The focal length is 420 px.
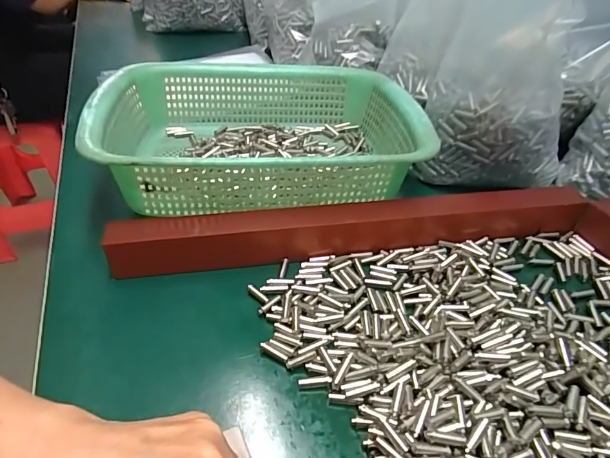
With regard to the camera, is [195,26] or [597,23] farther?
[195,26]

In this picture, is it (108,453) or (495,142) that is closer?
(108,453)

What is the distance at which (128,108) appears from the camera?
0.406m

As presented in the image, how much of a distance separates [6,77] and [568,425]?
131.7 centimetres

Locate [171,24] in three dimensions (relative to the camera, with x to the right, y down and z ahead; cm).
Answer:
(-25.4, -39.0, 79.3)

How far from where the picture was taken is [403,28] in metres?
0.487

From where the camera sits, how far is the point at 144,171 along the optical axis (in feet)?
1.041

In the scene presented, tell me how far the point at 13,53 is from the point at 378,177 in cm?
109.5

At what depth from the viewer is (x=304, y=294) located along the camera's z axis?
0.312 meters

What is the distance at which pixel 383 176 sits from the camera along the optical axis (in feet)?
1.163

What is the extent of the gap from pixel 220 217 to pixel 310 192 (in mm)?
81

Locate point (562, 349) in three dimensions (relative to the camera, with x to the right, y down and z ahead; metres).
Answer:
(0.171, 0.080, 0.275)

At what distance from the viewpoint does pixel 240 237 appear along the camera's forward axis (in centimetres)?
32.0

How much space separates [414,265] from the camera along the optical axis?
336 mm

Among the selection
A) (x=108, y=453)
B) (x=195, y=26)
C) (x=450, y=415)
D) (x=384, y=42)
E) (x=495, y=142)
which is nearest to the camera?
(x=108, y=453)

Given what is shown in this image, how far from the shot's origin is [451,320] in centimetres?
29.1

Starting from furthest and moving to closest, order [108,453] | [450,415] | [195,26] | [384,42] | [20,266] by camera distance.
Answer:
[20,266] > [195,26] > [384,42] > [450,415] > [108,453]

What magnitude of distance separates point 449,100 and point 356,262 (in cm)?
18.1

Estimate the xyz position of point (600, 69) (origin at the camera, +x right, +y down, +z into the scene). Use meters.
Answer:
(0.284, -0.153, 0.399)

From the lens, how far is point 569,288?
329 mm

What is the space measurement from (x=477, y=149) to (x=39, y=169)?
1.706m

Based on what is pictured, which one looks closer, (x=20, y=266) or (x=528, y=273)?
(x=528, y=273)

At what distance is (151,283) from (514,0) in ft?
1.325
